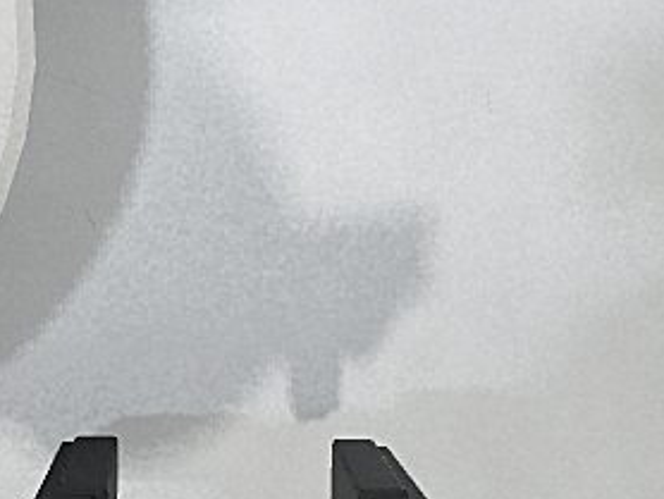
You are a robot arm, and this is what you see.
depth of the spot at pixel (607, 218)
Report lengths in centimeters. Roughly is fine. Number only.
22
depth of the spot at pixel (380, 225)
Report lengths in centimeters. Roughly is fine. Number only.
18
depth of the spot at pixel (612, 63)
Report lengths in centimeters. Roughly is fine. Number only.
22
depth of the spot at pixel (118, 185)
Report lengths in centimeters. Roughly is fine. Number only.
15
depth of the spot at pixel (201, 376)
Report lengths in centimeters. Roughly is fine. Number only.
17
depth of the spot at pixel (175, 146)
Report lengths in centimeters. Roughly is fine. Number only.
15
